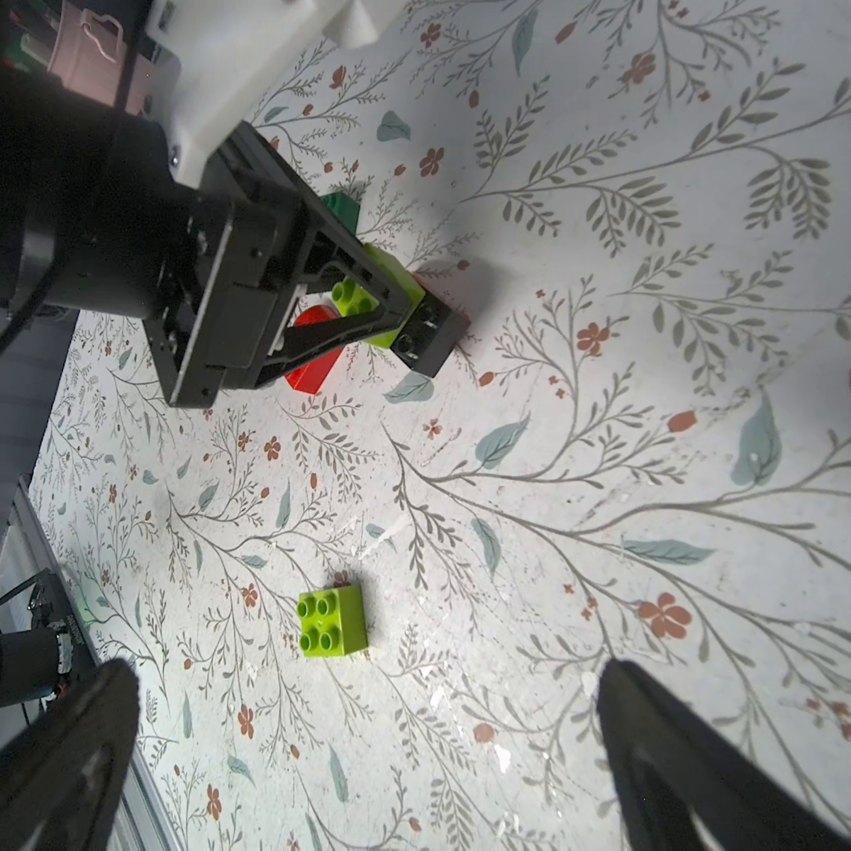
To reach the green brick at 330,610, the hand has to go left.
Counting only the direction the gripper points, the green brick at 330,610 is ahead of the jaw tips by twelve centimetres.
